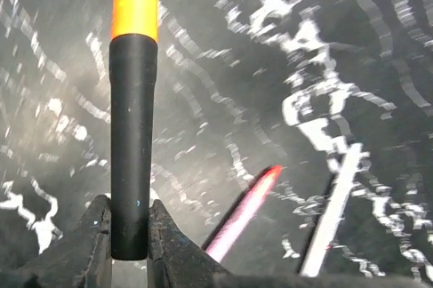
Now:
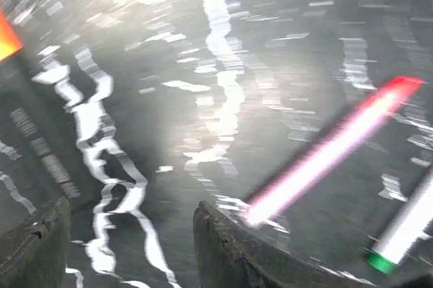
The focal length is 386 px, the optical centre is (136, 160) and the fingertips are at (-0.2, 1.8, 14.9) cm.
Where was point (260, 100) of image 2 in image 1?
[178, 198]
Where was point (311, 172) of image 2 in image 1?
[225, 246]
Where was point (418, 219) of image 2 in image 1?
[313, 269]
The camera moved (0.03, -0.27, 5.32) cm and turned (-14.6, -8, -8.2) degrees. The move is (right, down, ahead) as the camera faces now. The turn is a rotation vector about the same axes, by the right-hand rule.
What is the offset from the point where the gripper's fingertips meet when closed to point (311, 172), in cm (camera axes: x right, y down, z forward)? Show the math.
In image 1: (225, 246)
Lens distortion: small
With the camera's turn undone = (225, 246) rotated by (14.6, 8, 8.2) degrees = (274, 164)
Shift in x = 274 - 311 = -37 px
Pixels from centre = 274 - 136 = 138 px
Depth = (focal length * move right - pixels from centre * move ahead) / shift = (386 * 0.03 - 138 * 5.32) / (-37) = (11.58 - 734.16) / (-37) = -722.58 / (-37) = 19.5 cm
Right of the camera = (x - centre x) * depth / focal length = (311 - 136) * 19.5 / 386 = 8.8 cm
Down from the camera = (y - centre y) * depth / focal length = (172 - 160) * 19.5 / 386 = 0.6 cm
From the fingertips = (right, down, depth) - fingertips = (8.8, 0.6, 19.5) - (-0.2, 1.8, 14.9) = (9.0, -1.2, 4.6) cm
Between the fingers? no
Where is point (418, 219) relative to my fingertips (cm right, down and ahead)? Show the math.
In image 1: (313, 269)
Lens distortion: small
With the camera's turn undone = (313, 269) rotated by (14.6, 8, 8.2) degrees = (361, 201)
Shift in x = 361 - 418 = -57 px
Pixels from centre = 361 - 136 = 225 px
Depth = (focal length * move right - pixels from centre * move ahead) / shift = (386 * 0.03 - 225 * 5.32) / (-57) = (11.58 - 1197) / (-57) = -1185.42 / (-57) = 20.8 cm
Right of the camera ≈ 15.4 cm
Down from the camera ≈ 3.2 cm
From the fingertips = (right, down, depth) - fingertips = (15.4, 3.2, 20.8) - (-0.2, 1.8, 14.9) = (15.6, 1.4, 5.9) cm
Between the fingers? no
